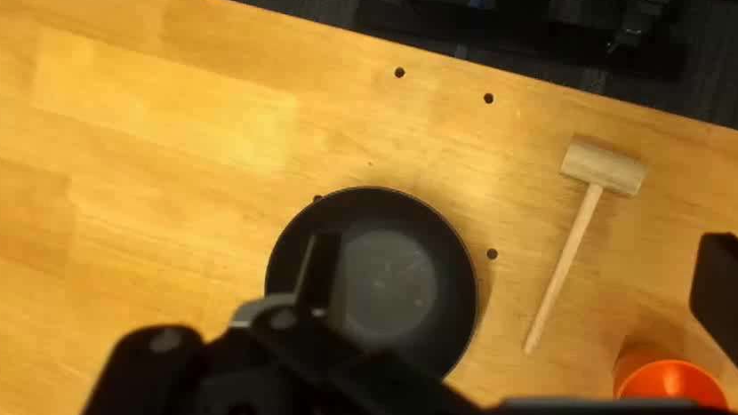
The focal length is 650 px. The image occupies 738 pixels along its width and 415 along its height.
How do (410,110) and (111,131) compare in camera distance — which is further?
(111,131)

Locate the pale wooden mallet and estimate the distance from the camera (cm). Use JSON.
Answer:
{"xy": [576, 232], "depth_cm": 52.2}

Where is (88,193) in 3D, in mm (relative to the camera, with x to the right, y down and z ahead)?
(-272, -14, 648)

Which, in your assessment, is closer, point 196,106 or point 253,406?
point 253,406

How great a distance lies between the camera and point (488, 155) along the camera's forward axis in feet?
1.794

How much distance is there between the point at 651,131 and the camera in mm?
517

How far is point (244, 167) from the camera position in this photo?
0.605 meters

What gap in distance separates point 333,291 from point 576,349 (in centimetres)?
45.4

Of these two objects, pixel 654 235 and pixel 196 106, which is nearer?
pixel 654 235

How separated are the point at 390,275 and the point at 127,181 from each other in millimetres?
272

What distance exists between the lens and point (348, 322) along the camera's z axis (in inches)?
22.94

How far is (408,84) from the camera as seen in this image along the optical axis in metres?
0.561

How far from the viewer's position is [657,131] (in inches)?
20.30

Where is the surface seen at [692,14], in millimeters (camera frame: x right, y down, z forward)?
(659, -394, 1289)

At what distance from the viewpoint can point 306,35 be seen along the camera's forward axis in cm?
58.5

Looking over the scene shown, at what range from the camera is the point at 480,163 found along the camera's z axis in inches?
21.61

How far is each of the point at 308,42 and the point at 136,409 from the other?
20.54 inches

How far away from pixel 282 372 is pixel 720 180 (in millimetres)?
494
